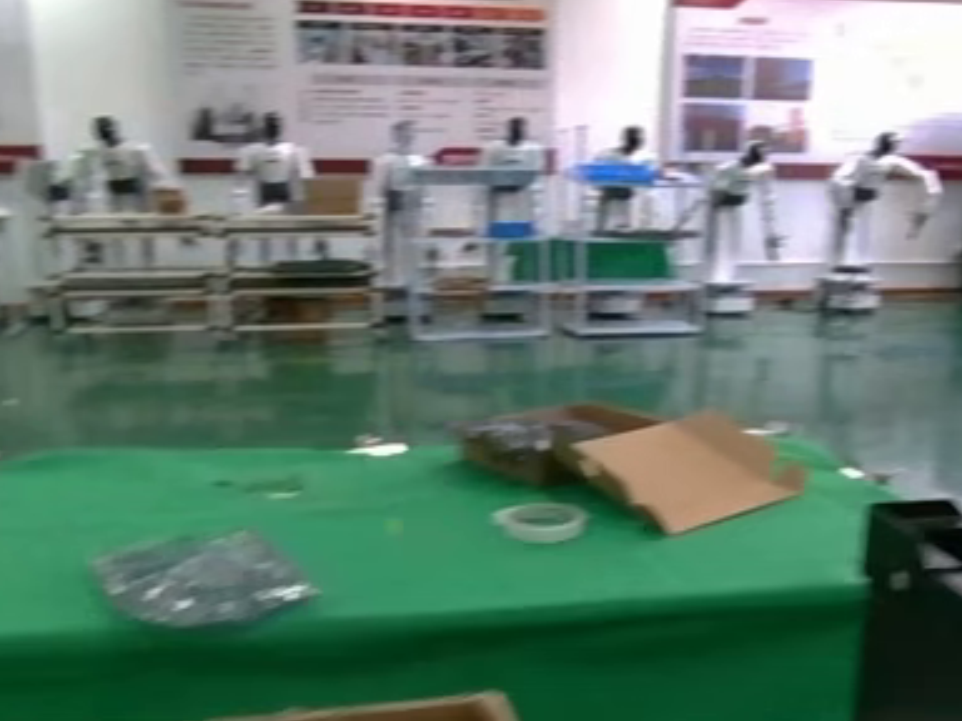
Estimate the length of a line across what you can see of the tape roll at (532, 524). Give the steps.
Physical size ≈ 9.7 cm
Edge pixels: (497, 523), (587, 523)
Apparent size = 587 − 497 = 90 px
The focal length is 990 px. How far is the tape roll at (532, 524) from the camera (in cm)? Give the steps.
Depth = focal length × physical size / apparent size = 990 × 9.7 / 90 = 106.7 cm
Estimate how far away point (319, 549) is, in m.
1.00
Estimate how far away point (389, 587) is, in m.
0.91
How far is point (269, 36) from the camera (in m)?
6.87
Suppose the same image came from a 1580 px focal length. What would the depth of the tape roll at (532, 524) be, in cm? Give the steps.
Depth = focal length × physical size / apparent size = 1580 × 9.7 / 90 = 170.3 cm
